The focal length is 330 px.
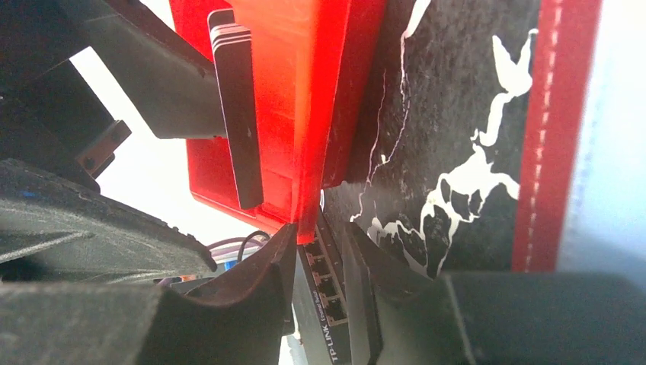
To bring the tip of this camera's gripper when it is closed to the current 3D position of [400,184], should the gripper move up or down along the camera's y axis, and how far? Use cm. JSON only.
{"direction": "up", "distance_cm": 2.0}

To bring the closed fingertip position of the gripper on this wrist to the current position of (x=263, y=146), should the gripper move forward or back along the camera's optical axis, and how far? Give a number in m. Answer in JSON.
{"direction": "back", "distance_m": 0.027}

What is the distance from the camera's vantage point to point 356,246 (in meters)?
0.11

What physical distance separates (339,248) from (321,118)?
0.399 feet

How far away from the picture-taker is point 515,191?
67 mm

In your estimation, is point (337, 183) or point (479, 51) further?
point (337, 183)

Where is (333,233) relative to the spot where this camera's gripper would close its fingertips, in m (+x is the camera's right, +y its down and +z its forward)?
(0.008, 0.012, 0.066)

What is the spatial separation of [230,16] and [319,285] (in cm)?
14.7

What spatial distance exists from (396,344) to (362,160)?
0.311 ft

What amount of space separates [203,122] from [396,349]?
0.13 metres

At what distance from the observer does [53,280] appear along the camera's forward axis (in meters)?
0.12

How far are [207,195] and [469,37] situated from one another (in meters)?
0.14

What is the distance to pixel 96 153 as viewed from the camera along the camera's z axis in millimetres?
158

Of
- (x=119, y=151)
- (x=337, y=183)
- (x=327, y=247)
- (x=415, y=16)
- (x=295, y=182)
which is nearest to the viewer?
(x=415, y=16)

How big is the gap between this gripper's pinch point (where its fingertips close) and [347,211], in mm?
35

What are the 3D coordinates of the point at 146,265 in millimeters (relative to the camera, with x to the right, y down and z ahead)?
(-57, 26, 106)

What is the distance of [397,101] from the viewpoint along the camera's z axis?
108 mm

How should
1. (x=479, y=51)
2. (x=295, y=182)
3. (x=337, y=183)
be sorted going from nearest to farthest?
1. (x=479, y=51)
2. (x=295, y=182)
3. (x=337, y=183)

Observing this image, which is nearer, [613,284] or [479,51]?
[613,284]

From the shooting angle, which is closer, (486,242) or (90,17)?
(486,242)

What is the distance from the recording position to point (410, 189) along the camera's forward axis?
4.31 inches

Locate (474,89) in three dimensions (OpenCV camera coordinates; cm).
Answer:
(3.4, -2.2, 7.4)

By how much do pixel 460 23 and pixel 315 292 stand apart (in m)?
0.15

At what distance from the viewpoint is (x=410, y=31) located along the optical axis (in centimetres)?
9.4

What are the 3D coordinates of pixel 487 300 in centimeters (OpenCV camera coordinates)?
(1.7, 1.2, 3.4)

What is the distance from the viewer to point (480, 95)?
72 millimetres

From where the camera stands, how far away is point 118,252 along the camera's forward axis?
10.2 centimetres
